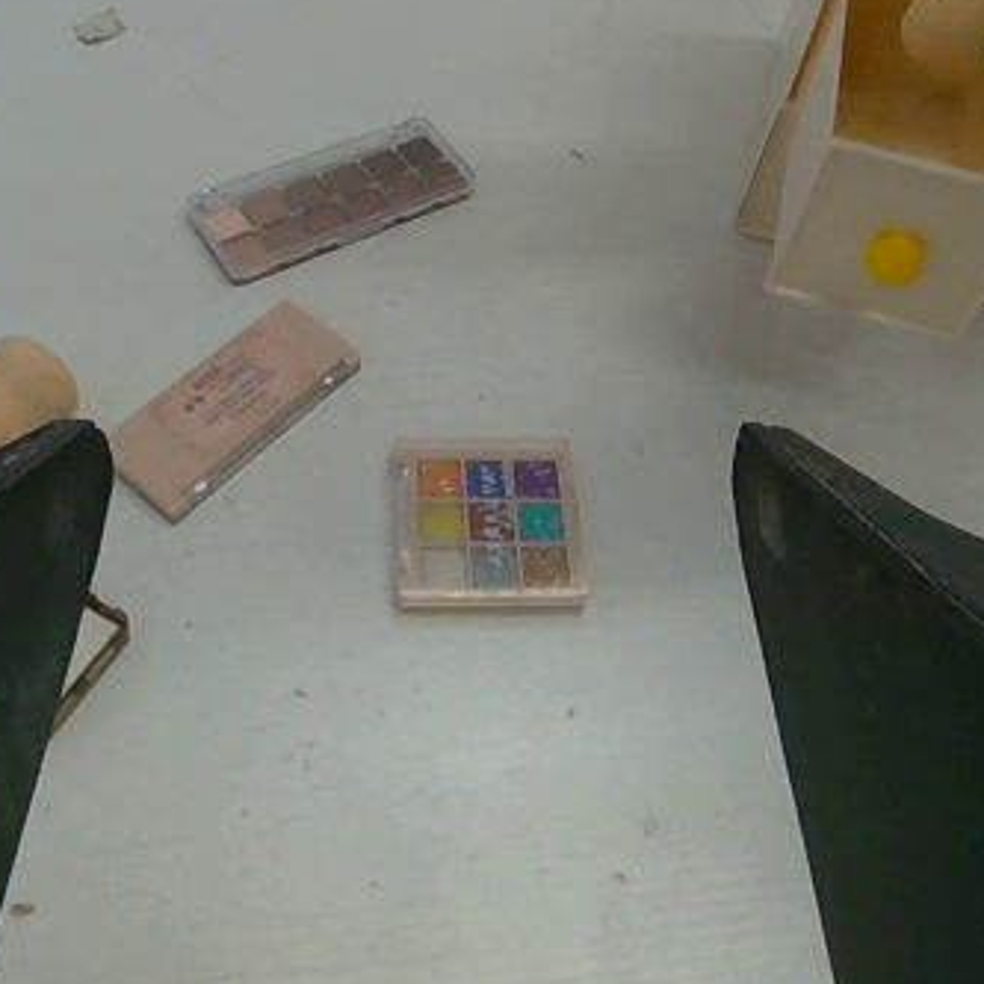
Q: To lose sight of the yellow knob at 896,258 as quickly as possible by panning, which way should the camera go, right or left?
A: left
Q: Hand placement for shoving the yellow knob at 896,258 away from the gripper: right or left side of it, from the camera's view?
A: left
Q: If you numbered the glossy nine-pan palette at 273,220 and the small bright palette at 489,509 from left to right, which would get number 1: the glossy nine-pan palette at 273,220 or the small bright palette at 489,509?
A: the glossy nine-pan palette
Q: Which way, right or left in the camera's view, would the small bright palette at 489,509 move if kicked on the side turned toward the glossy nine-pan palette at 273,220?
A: right
